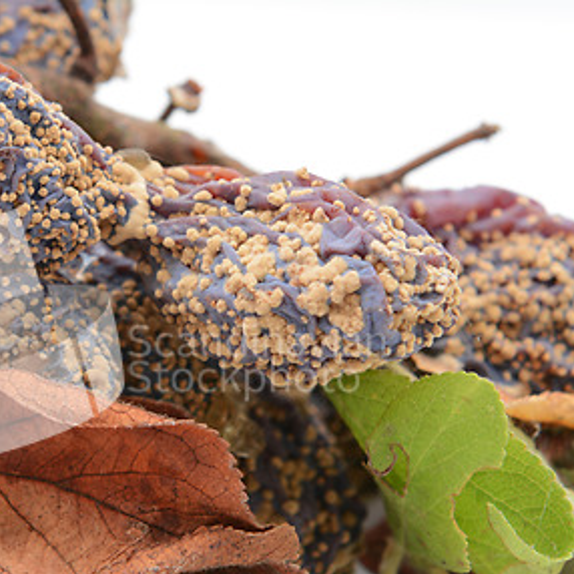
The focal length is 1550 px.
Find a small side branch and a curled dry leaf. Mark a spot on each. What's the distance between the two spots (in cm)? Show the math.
Small side branch: at (422, 159), depth ~ 17.2 cm
Curled dry leaf: at (55, 494), depth ~ 12.5 cm
Offset across the image ~ 5.0 cm
Depth offset = 17.2 - 12.5 = 4.7 cm
Straight-line distance = sqrt(offset across the image**2 + depth offset**2) = sqrt(5.0**2 + 4.7**2) = 6.9 cm
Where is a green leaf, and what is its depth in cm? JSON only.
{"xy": [462, 478], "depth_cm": 12.9}
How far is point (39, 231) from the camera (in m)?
0.12
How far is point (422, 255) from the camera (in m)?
0.12
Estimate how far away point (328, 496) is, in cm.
15.0
